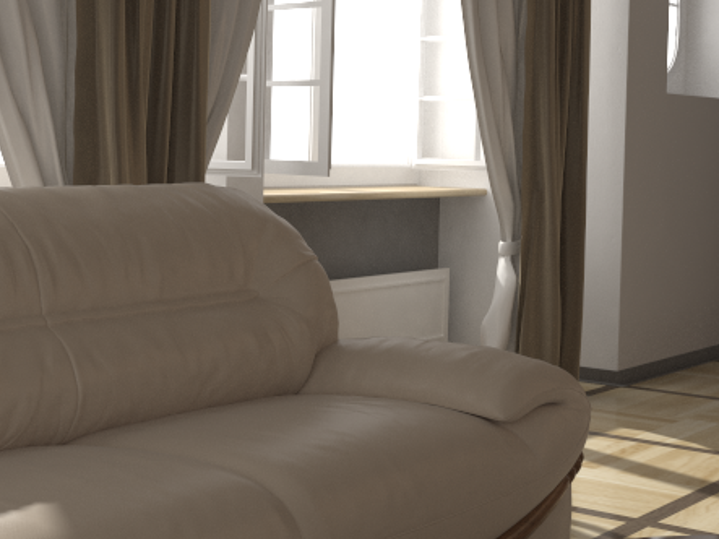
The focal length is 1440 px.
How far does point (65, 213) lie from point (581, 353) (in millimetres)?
3776

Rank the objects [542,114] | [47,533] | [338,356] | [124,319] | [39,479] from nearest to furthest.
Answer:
[47,533] → [39,479] → [124,319] → [338,356] → [542,114]

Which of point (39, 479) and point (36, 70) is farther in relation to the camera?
point (36, 70)

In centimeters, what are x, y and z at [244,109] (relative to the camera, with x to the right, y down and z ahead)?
(-39, -54, 484)

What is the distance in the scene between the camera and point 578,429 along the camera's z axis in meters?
3.09

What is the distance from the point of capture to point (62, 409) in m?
2.58

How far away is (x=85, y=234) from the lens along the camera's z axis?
2.80 meters

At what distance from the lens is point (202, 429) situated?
8.63 ft

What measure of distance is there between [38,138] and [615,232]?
3.13 metres

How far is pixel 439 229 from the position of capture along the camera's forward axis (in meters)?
6.61

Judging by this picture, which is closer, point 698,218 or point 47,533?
point 47,533

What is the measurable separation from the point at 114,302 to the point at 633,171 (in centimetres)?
376

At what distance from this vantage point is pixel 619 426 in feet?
17.3

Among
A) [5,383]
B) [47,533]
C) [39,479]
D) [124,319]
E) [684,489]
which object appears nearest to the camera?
[47,533]

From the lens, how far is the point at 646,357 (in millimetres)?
6387

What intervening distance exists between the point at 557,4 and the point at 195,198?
113 inches

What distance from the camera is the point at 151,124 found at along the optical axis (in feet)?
12.8

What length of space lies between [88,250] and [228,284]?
0.40 metres

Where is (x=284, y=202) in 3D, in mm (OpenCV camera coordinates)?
(-274, -248, 5264)

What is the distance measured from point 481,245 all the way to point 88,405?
4013mm

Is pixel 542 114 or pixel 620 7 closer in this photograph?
pixel 542 114

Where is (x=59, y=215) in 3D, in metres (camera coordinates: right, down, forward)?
(-0.59, -0.11, 2.80)

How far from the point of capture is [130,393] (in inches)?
107
